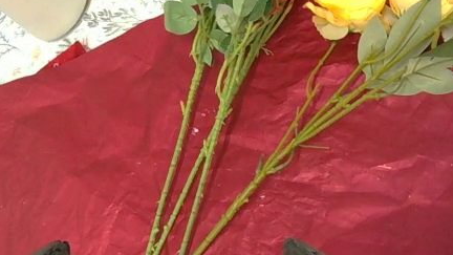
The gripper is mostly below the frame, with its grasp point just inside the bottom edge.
Prompt: Is the paper located at (x=394, y=198) less than 100 millimetres away from the gripper tips or not?
Response: no

Prompt: Which way is the big yellow rose located at (x=345, y=6) from the gripper, left or right?
Response: right

Prompt: Measured only along the gripper's pointing direction, how far away from the fingertips is the big yellow rose located at (x=345, y=6)?
Response: 263 millimetres

